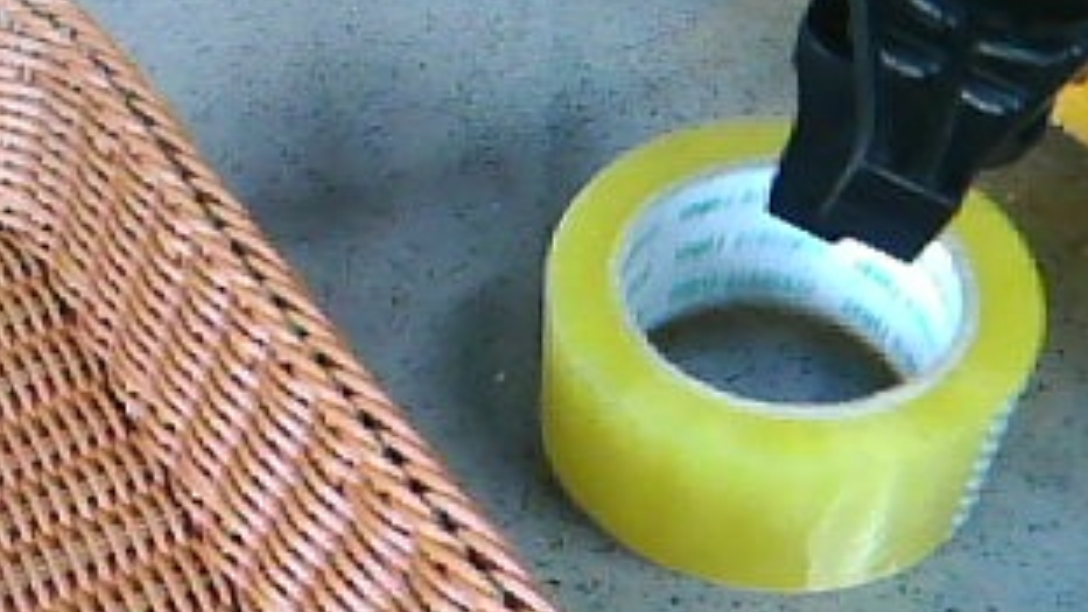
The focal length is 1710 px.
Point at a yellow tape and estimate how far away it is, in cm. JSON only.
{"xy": [736, 491], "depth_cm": 38.6}
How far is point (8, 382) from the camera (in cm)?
45.0
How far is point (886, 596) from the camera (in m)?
0.401
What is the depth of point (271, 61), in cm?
57.4
